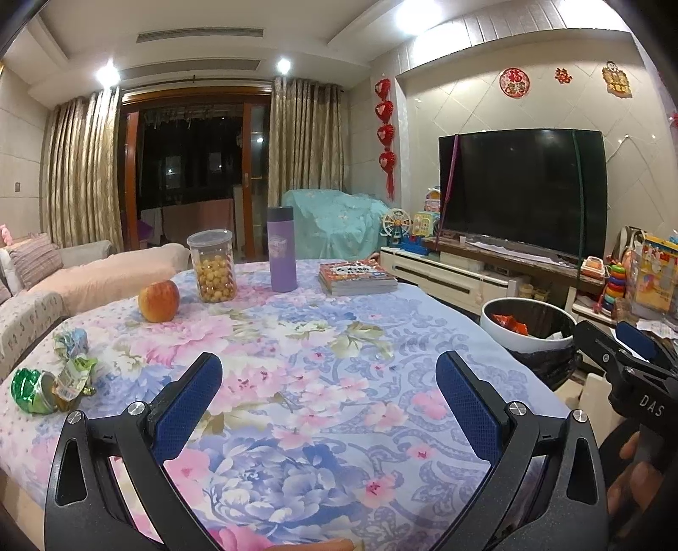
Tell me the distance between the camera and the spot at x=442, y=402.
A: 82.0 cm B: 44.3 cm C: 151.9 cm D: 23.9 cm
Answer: D
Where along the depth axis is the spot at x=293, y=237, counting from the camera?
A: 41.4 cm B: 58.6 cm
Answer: B
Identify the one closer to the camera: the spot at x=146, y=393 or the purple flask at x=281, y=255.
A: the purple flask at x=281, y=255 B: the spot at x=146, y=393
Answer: B
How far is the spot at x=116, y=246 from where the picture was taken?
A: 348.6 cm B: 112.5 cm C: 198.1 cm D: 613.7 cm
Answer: C
